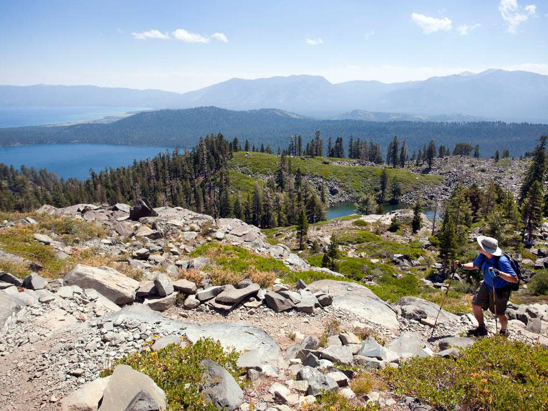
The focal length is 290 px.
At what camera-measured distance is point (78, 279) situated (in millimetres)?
12502

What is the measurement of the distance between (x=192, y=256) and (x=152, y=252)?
274 cm

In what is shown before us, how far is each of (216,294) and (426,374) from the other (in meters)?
8.69

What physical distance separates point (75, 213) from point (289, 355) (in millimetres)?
30940

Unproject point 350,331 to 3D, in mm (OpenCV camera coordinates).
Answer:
(2921, 4804, 10981)

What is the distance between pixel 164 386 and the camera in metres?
6.35

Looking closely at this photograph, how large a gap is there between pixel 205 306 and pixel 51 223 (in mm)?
17674

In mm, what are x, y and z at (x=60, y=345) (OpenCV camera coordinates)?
(-5869, 3873, 8313)

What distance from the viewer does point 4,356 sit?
8171 millimetres

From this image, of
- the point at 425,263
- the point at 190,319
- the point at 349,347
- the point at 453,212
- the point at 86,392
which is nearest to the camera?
the point at 86,392

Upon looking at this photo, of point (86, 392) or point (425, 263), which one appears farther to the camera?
point (425, 263)

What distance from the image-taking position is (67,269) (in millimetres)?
15137

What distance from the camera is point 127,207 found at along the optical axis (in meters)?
34.8

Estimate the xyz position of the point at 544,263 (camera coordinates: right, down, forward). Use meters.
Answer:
(29.92, 6.41, 31.12)

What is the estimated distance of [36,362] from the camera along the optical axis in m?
7.74

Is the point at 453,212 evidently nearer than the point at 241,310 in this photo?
No

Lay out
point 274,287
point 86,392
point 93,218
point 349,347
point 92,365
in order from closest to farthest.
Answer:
point 86,392, point 92,365, point 349,347, point 274,287, point 93,218

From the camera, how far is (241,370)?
293 inches

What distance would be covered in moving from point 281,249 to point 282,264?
9.11 metres

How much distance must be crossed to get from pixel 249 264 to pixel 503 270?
45.8 feet

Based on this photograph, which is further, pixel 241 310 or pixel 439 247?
pixel 439 247

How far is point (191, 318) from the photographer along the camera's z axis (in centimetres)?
1176

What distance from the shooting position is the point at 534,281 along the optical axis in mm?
20812
